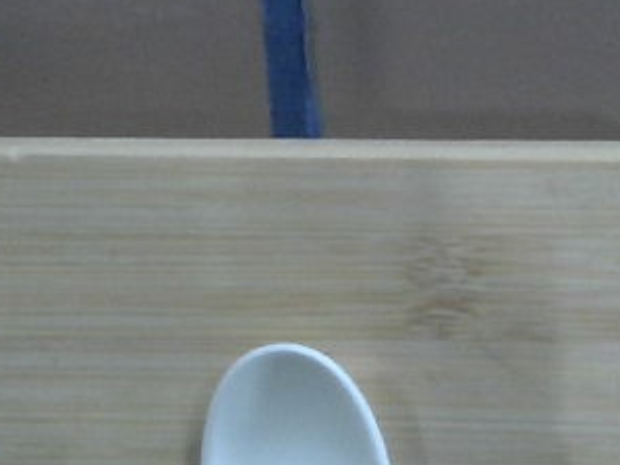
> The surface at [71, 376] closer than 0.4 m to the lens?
Yep
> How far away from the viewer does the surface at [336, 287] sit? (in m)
Around 0.173 m
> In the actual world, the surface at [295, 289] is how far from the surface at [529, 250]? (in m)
Around 0.042 m
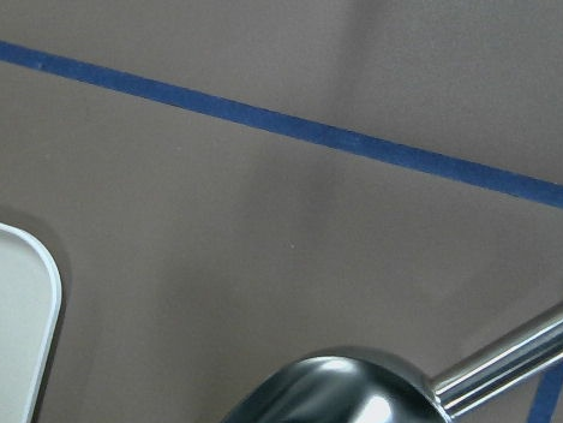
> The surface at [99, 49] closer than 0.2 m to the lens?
Nope
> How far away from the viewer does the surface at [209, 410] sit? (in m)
Around 0.278 m
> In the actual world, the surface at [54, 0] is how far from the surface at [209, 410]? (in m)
Around 0.225 m
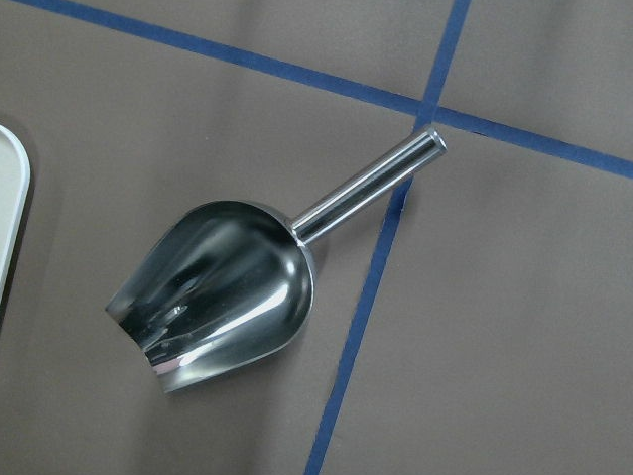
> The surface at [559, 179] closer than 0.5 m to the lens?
Yep
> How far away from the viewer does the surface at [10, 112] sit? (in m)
Around 0.318 m
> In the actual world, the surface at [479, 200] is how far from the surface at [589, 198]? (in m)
Around 0.068 m
